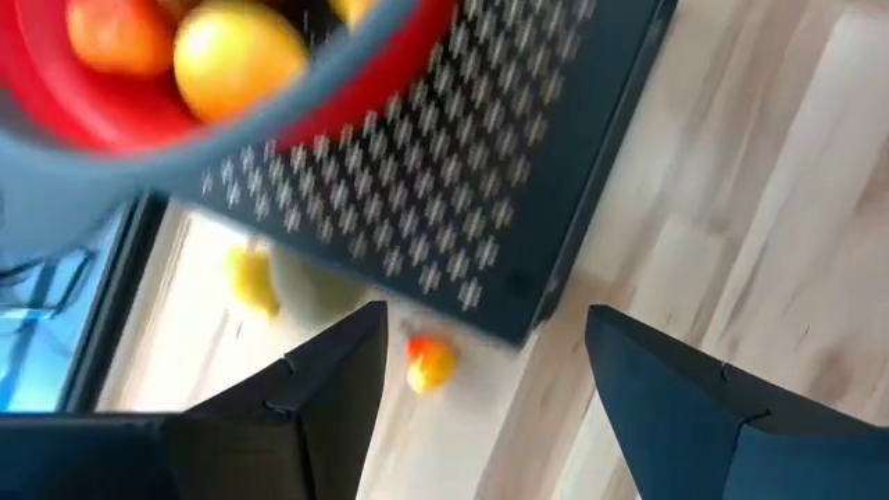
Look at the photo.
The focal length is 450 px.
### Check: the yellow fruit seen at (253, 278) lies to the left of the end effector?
yes

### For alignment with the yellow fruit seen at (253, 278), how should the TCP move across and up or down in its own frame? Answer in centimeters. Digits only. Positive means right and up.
(-14.5, -6.6)

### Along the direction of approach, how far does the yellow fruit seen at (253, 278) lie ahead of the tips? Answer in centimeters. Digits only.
18.8

